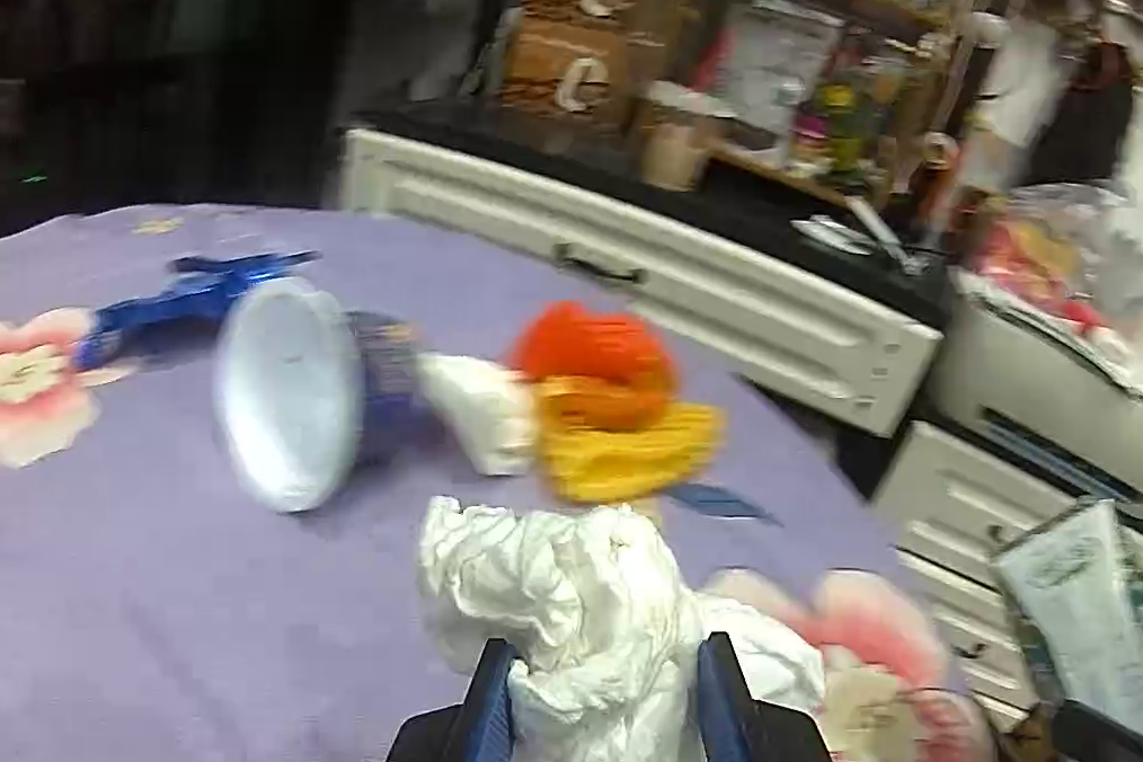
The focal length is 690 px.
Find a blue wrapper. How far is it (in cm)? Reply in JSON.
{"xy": [203, 299], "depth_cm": 31.2}
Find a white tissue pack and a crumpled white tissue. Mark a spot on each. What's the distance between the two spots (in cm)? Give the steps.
White tissue pack: pixel (485, 411), depth: about 29.4 cm
Crumpled white tissue: pixel (597, 626), depth: about 12.0 cm
Gap across the image: about 7.5 cm
Depth gap = 29.4 - 12.0 = 17.4 cm
Total distance = sqrt(gap across the image^2 + depth gap^2) = sqrt(7.5^2 + 17.4^2) = 18.9 cm
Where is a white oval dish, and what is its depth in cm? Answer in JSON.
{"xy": [293, 400], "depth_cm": 25.7}
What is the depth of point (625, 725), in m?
0.12
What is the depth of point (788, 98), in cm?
81.7
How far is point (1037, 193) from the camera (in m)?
0.72
